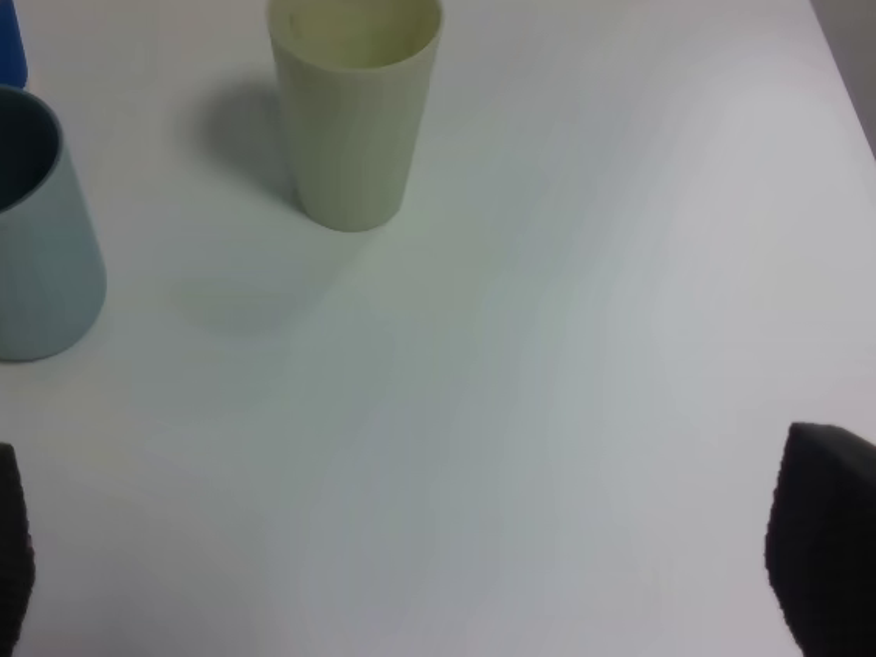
Q: Is 20 inches more than the distance from the fingertips to the pale yellow-green cup @ (354, 17)?
A) No B) Yes
A: B
Q: The teal cup @ (10, 214) — left of the gripper or not?
A) No B) Yes
A: B
Q: How much approach distance remains between the fingertips and the teal cup @ (10, 214)?
A) 13 inches B) 8 inches C) 31 inches D) 20 inches
A: B
